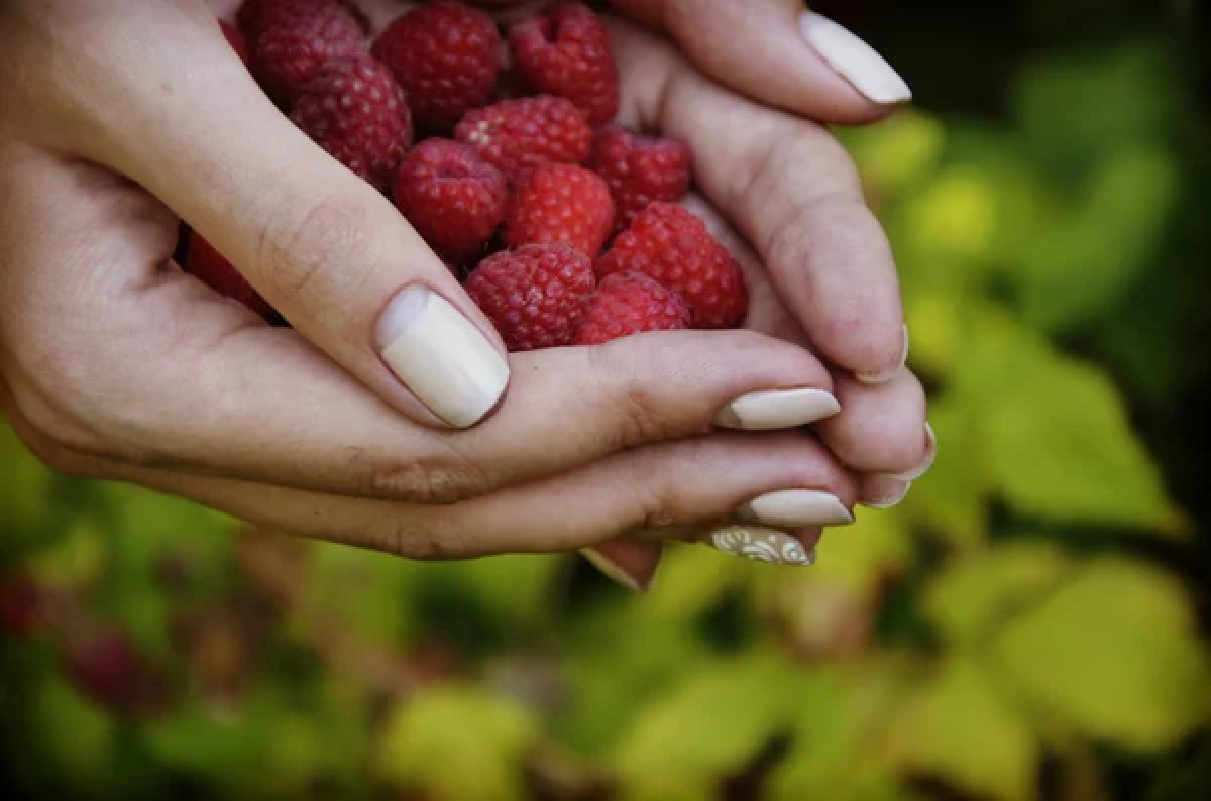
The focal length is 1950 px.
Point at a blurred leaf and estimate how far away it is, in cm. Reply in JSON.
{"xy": [1060, 434], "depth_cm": 39.4}
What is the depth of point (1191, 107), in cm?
48.7
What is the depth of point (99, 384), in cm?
30.5
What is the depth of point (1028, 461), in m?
0.39
